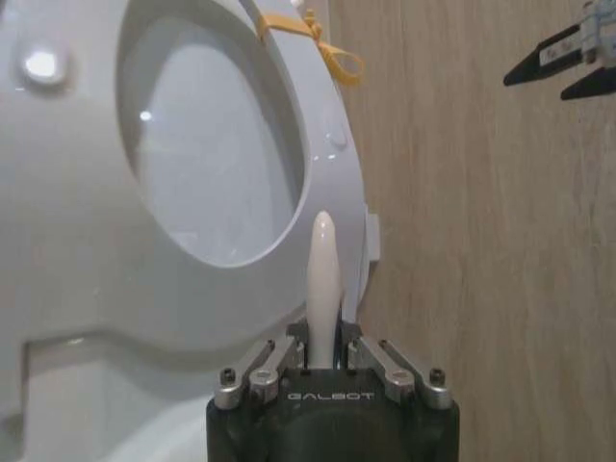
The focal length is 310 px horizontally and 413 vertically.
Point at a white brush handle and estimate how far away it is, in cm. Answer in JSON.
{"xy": [323, 297], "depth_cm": 19.1}
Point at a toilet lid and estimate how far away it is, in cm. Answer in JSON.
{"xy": [112, 249], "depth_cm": 25.6}
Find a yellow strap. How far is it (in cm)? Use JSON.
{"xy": [309, 28], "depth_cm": 44.9}
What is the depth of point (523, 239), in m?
0.556
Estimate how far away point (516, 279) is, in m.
0.564
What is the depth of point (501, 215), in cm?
58.7
